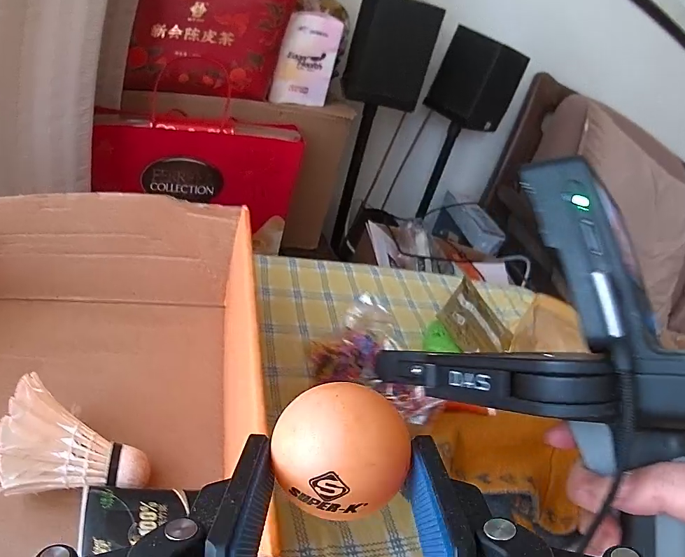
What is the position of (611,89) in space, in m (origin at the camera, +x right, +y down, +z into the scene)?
(0.809, -0.608, 1.050)

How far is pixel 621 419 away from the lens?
0.392 feet

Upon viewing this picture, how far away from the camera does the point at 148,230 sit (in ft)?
0.980

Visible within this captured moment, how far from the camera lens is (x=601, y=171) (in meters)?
0.901

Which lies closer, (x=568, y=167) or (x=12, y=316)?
(x=568, y=167)

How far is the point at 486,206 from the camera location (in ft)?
3.769

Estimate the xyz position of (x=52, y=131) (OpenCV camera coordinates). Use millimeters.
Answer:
(-297, -164, 359)

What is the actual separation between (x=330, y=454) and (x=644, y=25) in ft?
4.956

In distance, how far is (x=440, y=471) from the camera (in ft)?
0.316

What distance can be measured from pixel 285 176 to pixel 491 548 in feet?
1.914

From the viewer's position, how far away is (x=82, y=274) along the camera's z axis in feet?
0.983

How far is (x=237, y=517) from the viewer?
0.078m

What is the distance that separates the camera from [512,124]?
1.093 metres

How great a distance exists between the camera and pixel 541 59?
990mm

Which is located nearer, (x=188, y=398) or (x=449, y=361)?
(x=449, y=361)

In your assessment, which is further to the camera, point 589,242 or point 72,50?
point 72,50

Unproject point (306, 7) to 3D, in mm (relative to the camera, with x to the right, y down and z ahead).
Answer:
(-56, -449, 609)

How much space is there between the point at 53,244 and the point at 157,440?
176 mm

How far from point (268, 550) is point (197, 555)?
60 mm

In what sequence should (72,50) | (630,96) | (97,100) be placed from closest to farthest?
(72,50) < (97,100) < (630,96)

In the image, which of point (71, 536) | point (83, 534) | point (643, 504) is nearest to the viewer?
point (643, 504)

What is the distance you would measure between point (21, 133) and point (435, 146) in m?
0.949

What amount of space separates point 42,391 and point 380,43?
28.84 inches
